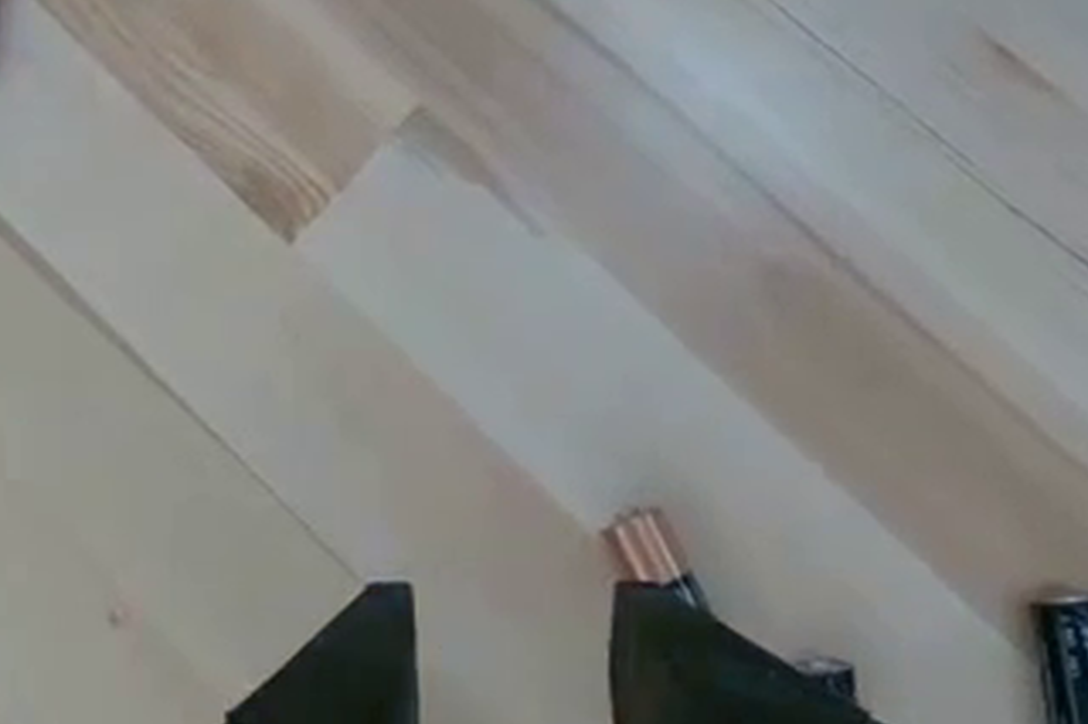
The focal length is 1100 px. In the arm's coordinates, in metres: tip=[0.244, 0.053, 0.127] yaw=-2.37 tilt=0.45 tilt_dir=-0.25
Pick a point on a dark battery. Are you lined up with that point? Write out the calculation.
Dark battery: at (1072, 613)
Going straight down, the gripper lands at: (602, 551)
Offset right in the picture ≈ 0.090 m
Offset up in the picture ≈ -0.009 m
Picture right, in the arm's axes = (cos(yaw), sin(yaw)) = (cos(-2.37), sin(-2.37)) = (-0.717, -0.697)
Picture up, in the arm's axes = (-sin(yaw), cos(yaw)) = (0.697, -0.717)
Move = offset right × picture right + offset up × picture up = 0.090 × (-0.717, -0.697) + (-0.009) × (0.697, -0.717) = (-0.071, -0.056) m
Target = tip + move = (0.244, 0.053) + (-0.071, -0.056) = (0.173, -0.003) m
Distance to move = √((-0.071)² + (-0.056)²) = 0.090 m
Lined up (within 0.02 m)? 0.090 ≥ 0.02, so no
